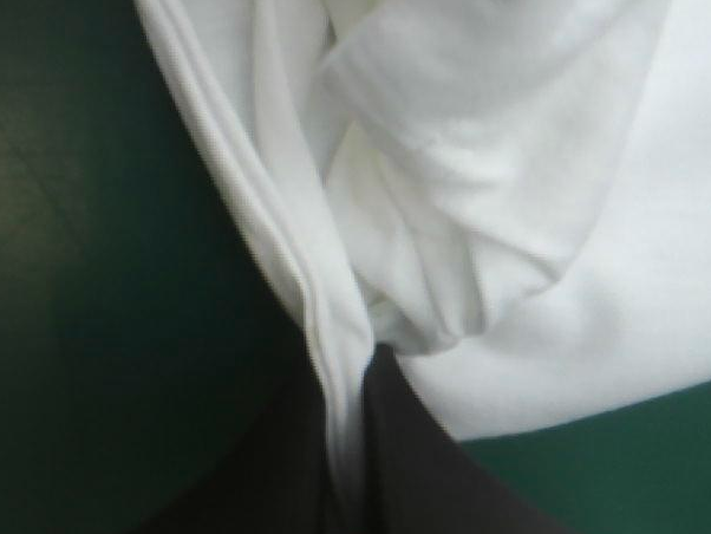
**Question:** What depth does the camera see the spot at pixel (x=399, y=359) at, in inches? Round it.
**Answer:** Maybe 4 in.

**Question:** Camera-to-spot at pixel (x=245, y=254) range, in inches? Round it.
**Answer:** Approximately 4 in.

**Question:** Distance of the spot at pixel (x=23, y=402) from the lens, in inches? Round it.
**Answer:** Maybe 4 in.

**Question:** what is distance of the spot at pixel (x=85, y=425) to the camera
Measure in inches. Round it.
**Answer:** Approximately 5 in.

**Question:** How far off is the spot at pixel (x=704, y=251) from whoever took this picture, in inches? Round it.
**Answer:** It's roughly 5 in from the lens.

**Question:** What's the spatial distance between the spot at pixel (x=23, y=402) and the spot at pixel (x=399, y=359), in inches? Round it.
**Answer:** My estimate is 3 in.

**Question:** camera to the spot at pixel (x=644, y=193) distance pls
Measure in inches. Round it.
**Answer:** Estimated at 4 in.

